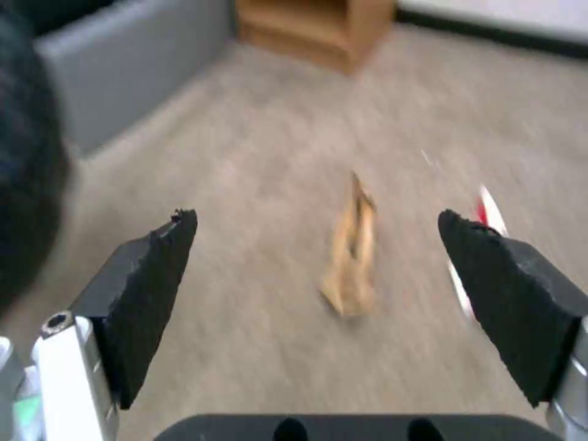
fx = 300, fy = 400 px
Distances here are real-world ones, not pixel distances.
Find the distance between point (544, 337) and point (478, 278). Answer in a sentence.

Point (544, 337) and point (478, 278) are 0.025 m apart.

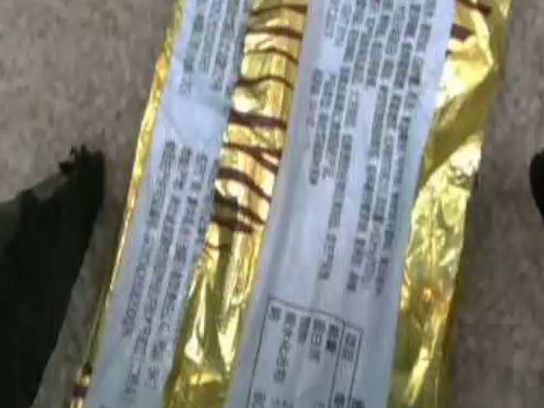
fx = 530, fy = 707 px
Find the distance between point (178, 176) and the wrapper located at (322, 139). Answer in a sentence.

Point (178, 176) and the wrapper located at (322, 139) are 0.034 m apart.

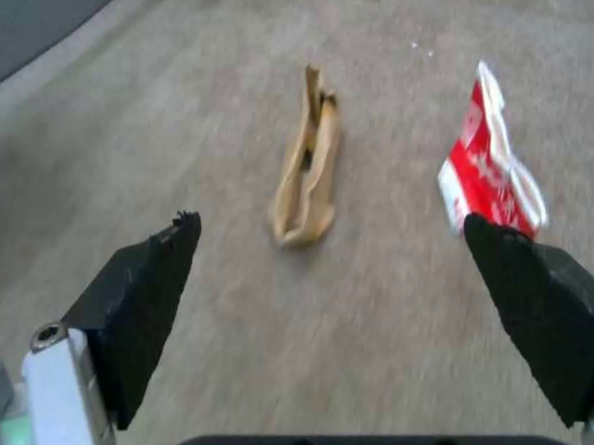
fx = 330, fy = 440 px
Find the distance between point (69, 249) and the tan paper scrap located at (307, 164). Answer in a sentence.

Point (69, 249) and the tan paper scrap located at (307, 164) are 0.298 m apart.

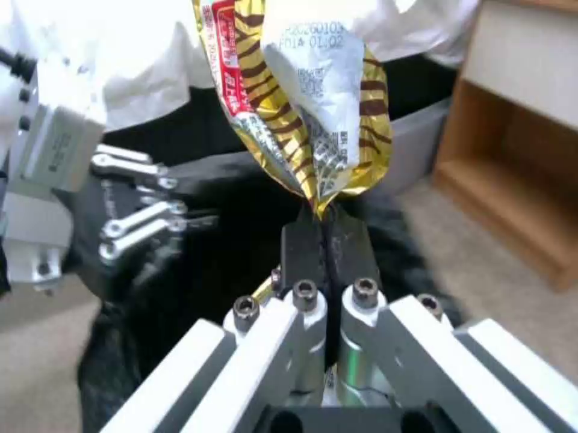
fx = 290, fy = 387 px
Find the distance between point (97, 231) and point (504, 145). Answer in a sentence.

Point (97, 231) and point (504, 145) are 1.194 m apart.

